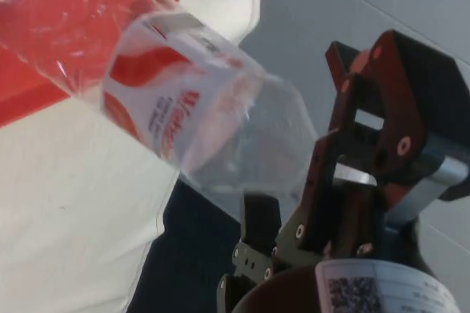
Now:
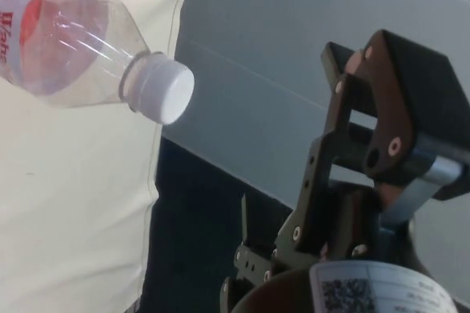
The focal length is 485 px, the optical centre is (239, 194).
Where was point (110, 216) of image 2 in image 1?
[116, 250]
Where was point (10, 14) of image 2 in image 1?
[196, 95]
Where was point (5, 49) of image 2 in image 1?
[175, 127]
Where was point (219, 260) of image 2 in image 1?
[202, 297]
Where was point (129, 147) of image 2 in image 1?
[151, 183]
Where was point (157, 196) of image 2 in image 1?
[162, 231]
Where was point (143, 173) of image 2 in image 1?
[155, 208]
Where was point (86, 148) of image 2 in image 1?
[116, 183]
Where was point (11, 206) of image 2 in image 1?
[36, 240]
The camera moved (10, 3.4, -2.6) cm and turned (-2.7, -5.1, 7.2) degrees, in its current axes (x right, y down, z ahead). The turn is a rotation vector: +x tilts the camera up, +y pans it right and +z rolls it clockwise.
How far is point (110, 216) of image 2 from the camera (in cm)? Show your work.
Match in image 1: (116, 250)
Lens distortion: small
With the camera's turn undone = (116, 250) rotated by (2.7, 5.1, -7.2) degrees = (168, 238)
Parallax in x = 168 − 110 = 58 px
Pixels from centre = 168 − 239 = -71 px
Depth = (focal length × move right − pixels from centre × move ahead) / parallax = (485 × 10 − (-71) × (-2.6)) / 58 = (4850 − 184.6) / 58 = 4665.4 / 58 = 80.4 cm
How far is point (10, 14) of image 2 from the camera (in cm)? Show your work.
Match in image 1: (196, 95)
Lens distortion: small
With the camera's turn undone = (196, 95) rotated by (2.7, 5.1, -7.2) degrees = (225, 75)
Parallax in x = 225 − 10 = 215 px
Pixels from centre = 225 − 239 = -14 px
Depth = (focal length × move right − pixels from centre × move ahead) / parallax = (485 × 10 − (-14) × (-2.6)) / 215 = (4850 − 36.4) / 215 = 4813.6 / 215 = 22.4 cm
